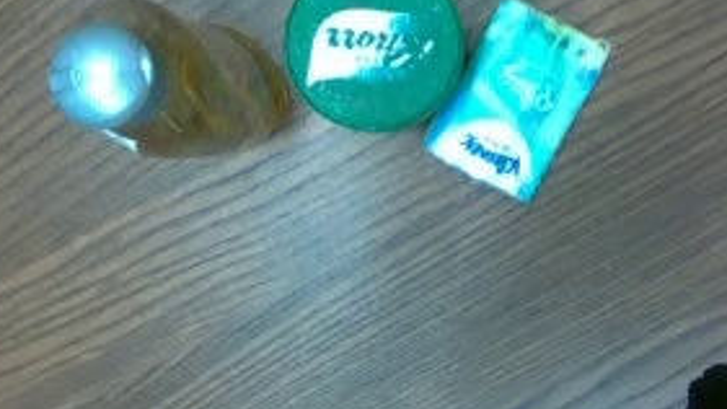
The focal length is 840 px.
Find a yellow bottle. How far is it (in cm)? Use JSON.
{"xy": [164, 78], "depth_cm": 24.0}
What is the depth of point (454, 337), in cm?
37.8
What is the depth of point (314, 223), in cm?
39.1
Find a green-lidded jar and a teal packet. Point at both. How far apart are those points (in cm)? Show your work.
Green-lidded jar: pixel (376, 34), depth ≈ 29.7 cm
Teal packet: pixel (503, 125), depth ≈ 34.7 cm
Gap in the image plane ≈ 6.7 cm
Depth gap = 34.7 - 29.7 = 5.0 cm
Straight-line distance = sqrt(gap in the image plane^2 + depth gap^2) = sqrt(6.7^2 + 5.0^2) = 8.4 cm
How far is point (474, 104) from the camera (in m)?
0.348
